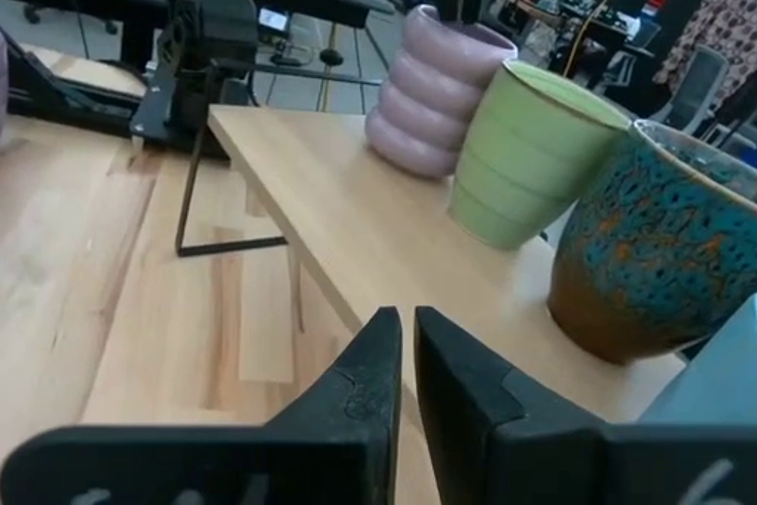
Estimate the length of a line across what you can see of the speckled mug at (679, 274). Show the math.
Physical size: about 12.7 cm
Opposite edges: (630, 360), (743, 164)
Size in the image = sqrt((743 - 630)^2 + (360 - 164)^2) = 226 px
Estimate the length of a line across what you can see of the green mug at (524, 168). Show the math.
Physical size: about 12.0 cm
Opposite edges: (486, 241), (571, 82)
Size in the image = sqrt((571 - 486)^2 + (241 - 82)^2) = 180 px
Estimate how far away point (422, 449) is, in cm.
35.8
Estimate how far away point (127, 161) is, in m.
0.507
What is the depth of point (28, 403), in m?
0.287
